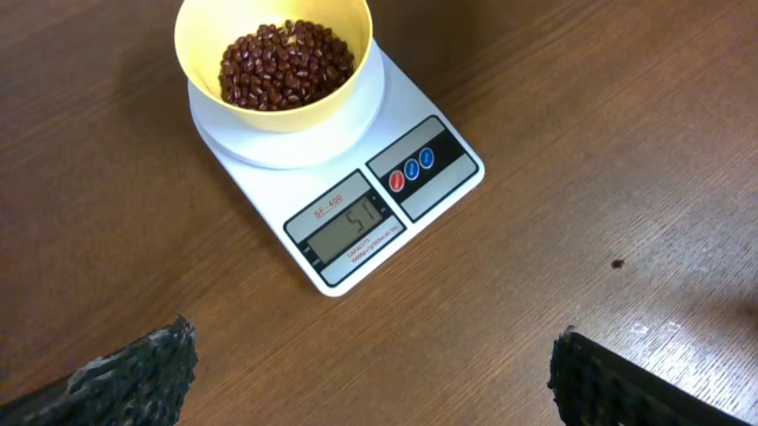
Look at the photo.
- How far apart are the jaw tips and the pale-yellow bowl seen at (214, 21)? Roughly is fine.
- 253 mm.
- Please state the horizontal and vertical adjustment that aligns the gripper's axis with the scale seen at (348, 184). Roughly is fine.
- 22 mm left; 29 mm down.
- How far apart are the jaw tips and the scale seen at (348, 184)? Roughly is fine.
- 188 mm.
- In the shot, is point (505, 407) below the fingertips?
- Yes.
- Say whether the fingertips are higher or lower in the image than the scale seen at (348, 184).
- Lower.
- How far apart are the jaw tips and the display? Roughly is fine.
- 180 mm.
